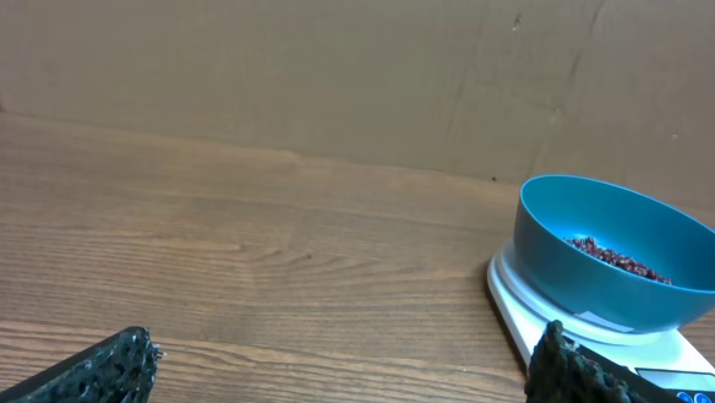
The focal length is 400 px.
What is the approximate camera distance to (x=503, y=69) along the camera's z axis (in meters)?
0.558

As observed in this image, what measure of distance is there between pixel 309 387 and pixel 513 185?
47.8 centimetres

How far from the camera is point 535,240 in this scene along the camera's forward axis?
0.317 metres

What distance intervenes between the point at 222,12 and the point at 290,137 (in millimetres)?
189

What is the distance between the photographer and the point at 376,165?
0.612 metres

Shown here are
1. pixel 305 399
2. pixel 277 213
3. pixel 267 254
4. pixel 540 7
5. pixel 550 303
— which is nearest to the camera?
pixel 305 399

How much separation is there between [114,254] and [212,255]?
8.5cm

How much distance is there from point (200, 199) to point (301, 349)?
0.241 meters

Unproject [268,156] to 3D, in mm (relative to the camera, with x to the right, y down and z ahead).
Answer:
(-131, -66, 584)

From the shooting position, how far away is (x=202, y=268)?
0.354m

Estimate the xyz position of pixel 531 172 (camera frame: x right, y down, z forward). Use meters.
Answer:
(0.276, -0.046, 0.636)

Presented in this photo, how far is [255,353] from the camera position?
285mm

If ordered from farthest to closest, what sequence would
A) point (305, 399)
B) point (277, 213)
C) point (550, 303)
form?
point (277, 213)
point (550, 303)
point (305, 399)

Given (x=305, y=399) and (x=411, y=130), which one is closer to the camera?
(x=305, y=399)

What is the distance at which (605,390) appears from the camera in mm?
70

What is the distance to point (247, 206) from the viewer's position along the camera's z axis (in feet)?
1.500

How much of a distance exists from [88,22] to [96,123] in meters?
0.142

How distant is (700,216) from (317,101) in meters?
0.633

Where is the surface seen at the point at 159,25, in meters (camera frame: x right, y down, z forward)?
(-0.263, -0.235, 0.524)

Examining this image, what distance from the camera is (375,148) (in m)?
0.614

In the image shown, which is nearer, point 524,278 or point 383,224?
point 524,278

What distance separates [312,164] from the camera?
1.908ft

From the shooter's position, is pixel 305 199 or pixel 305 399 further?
pixel 305 199
